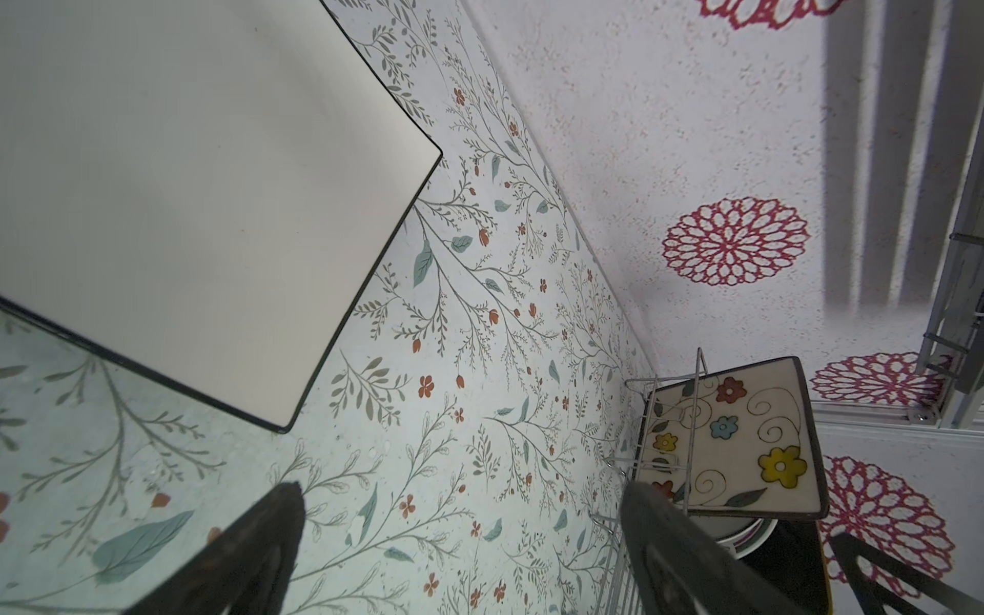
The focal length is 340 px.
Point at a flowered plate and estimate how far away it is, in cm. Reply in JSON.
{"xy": [756, 475], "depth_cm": 39.1}
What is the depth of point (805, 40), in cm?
32.2
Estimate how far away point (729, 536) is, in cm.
44.5
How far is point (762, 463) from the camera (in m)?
0.397
